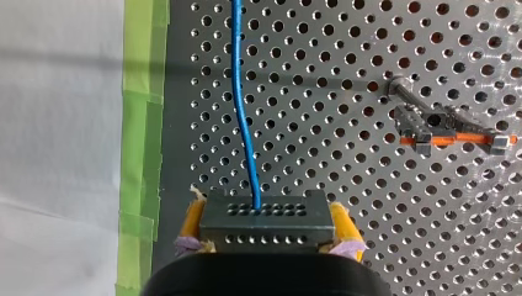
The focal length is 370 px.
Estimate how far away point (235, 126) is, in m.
0.330
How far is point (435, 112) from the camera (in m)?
0.177
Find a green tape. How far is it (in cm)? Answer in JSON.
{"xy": [139, 123], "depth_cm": 35.1}
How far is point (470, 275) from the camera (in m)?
0.328
